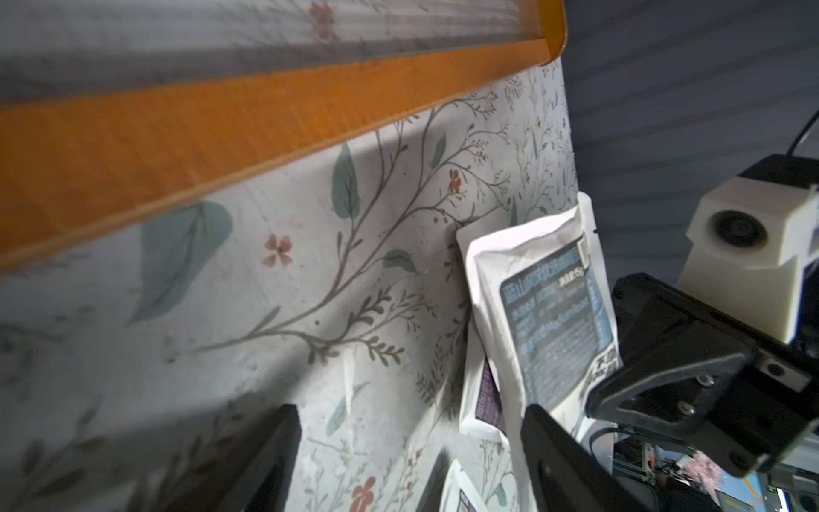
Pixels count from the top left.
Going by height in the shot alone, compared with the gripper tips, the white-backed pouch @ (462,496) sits lower.
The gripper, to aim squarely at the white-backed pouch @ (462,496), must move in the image down.
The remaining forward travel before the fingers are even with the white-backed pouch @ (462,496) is 3 cm.
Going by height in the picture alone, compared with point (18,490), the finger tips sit higher.
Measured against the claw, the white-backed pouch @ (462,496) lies right.
